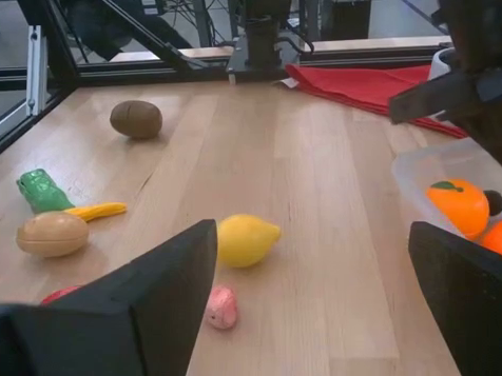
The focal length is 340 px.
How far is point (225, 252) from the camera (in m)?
0.27
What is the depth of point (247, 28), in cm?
56.1
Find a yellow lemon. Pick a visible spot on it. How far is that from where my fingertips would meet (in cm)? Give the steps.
Where the fingertips would meet: pixel (312, 245), depth ≈ 10.9 cm
Yellow lemon: pixel (248, 235), depth ≈ 27.2 cm
Forward = object depth - fingertip depth = 27.2 - 10.9 = 16.3 cm
Right of the fingertips ≈ -3.5 cm
Down from the fingertips ≈ 2.0 cm
Straight-line distance = √(forward² + right² + down²) = √(16.3² + (-3.5)² + 2.0²) = 16.8 cm
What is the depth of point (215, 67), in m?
0.60
